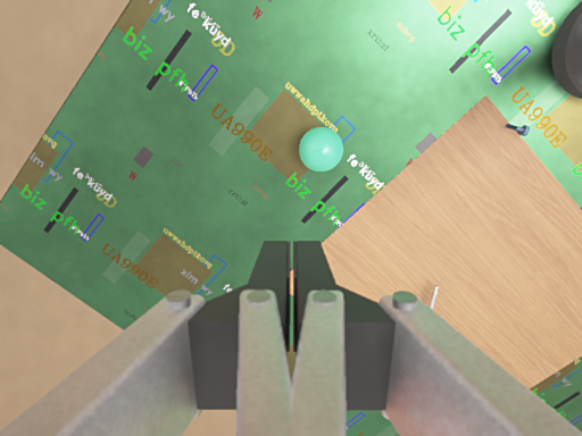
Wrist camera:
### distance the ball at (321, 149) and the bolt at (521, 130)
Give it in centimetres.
18.5

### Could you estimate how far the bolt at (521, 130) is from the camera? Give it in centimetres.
33.9

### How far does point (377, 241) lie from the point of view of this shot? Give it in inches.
15.3

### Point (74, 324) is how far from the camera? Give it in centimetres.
117.3

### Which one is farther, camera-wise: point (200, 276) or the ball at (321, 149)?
point (200, 276)

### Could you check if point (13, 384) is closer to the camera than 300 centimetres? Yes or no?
yes

